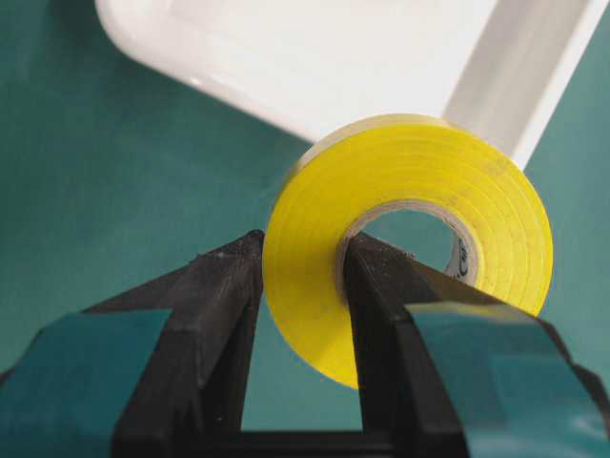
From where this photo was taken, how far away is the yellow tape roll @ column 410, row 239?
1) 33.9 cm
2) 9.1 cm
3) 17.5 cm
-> 1
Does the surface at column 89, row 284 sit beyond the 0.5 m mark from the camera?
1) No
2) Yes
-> 1
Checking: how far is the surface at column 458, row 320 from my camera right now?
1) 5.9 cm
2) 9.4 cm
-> 2
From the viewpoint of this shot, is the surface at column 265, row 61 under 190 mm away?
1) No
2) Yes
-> 1
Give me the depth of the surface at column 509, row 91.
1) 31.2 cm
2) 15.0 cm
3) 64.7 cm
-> 1
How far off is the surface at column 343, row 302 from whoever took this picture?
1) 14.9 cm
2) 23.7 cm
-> 1
